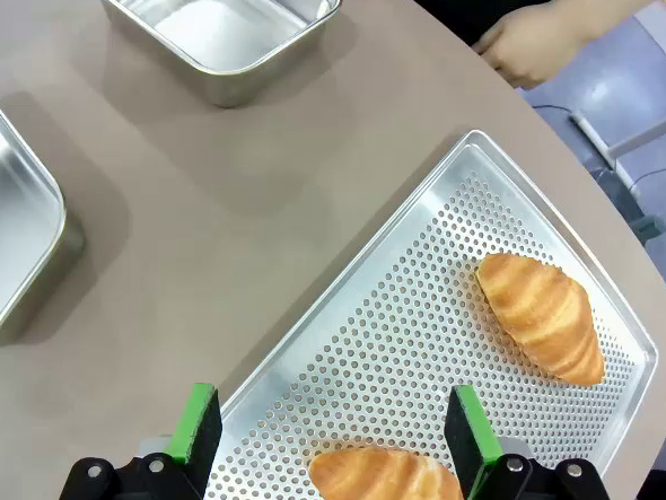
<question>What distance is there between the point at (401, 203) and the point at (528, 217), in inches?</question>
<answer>A straight line from the point at (401, 203) to the point at (528, 217) would be 4.5in long.</answer>
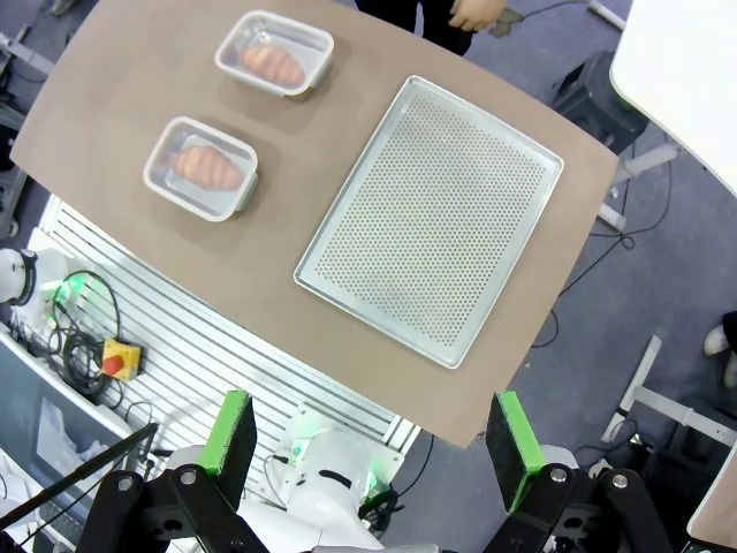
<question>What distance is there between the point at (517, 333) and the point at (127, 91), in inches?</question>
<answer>A straight line from the point at (517, 333) to the point at (127, 91) would be 34.5in long.</answer>
